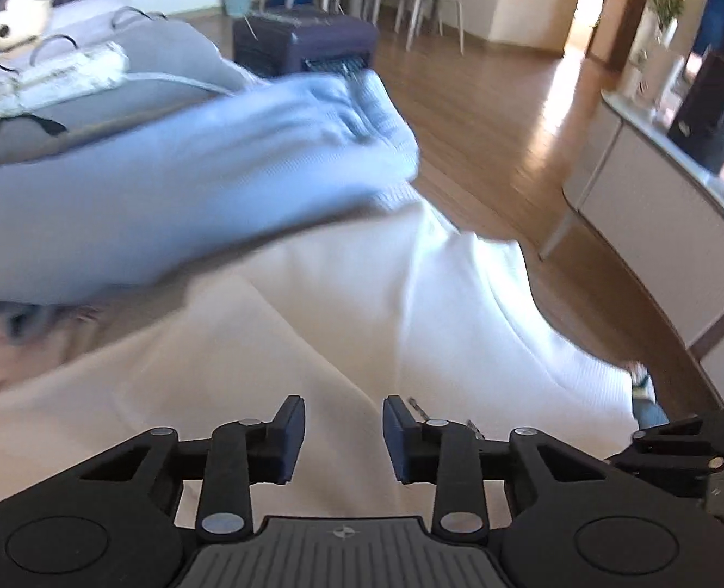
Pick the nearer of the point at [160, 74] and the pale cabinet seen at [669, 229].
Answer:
The point at [160, 74]
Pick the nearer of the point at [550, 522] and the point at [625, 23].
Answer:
The point at [550, 522]
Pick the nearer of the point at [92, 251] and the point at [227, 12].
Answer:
The point at [92, 251]
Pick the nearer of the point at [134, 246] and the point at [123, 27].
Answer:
The point at [134, 246]
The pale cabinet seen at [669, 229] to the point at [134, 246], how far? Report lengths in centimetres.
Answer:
79.9 centimetres
